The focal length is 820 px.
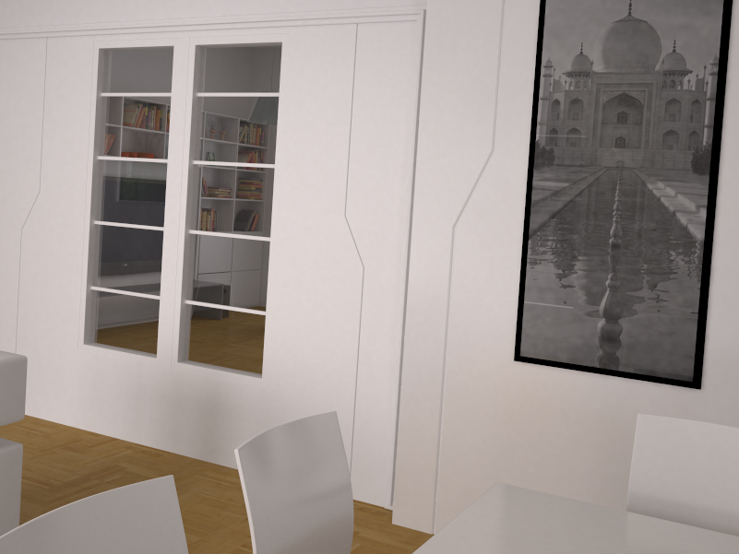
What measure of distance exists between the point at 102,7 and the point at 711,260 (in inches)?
150

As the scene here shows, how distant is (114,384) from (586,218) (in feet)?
10.1

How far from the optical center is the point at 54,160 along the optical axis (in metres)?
5.22

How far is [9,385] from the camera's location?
3217mm

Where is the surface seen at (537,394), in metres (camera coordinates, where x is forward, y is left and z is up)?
(3.64, -0.74, -0.52)

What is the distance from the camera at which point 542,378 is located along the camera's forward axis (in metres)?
3.62

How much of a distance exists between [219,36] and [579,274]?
2.45 meters

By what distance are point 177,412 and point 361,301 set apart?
1.40 metres

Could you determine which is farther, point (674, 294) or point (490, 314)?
point (490, 314)

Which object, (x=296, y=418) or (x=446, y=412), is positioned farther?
(x=296, y=418)

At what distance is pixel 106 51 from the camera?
5029 millimetres

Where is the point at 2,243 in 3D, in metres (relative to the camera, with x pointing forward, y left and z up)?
(5.49, 2.44, 0.22)

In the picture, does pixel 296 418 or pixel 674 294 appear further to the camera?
pixel 296 418

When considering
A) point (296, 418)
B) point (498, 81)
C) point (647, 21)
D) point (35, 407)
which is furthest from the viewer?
point (35, 407)

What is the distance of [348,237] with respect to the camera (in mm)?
4240

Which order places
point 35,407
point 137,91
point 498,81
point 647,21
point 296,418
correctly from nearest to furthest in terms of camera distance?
1. point 647,21
2. point 498,81
3. point 296,418
4. point 137,91
5. point 35,407

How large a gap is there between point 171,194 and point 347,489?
2832mm

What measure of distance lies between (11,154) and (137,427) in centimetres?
201

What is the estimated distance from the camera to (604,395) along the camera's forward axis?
11.5 ft

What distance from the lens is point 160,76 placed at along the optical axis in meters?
4.84

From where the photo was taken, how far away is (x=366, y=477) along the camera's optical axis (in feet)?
14.0

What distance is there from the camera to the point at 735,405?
326 cm

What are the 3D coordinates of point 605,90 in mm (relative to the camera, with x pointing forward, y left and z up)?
(3403, -999, 787)
